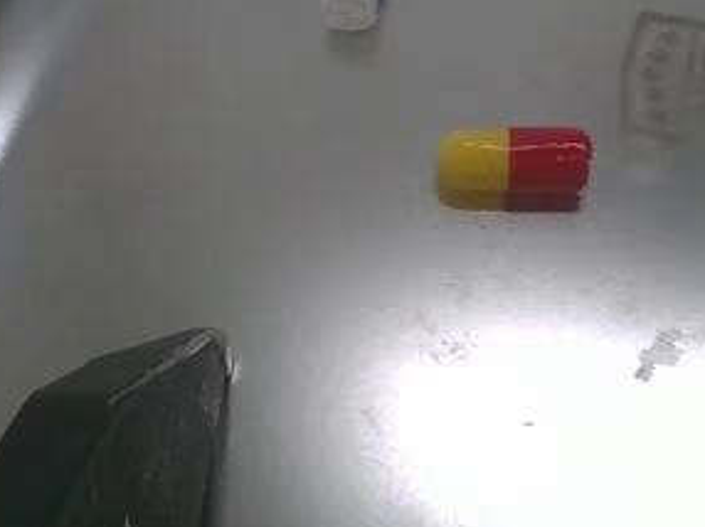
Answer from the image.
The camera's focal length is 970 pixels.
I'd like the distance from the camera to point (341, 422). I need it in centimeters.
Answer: 10.1 centimeters
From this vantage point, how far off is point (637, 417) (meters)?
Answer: 0.098 meters
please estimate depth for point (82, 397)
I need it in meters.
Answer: 0.077 meters
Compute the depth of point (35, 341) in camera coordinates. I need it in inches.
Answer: 4.2 inches
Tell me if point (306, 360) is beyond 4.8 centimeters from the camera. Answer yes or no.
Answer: yes
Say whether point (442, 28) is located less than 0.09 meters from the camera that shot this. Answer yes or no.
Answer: no
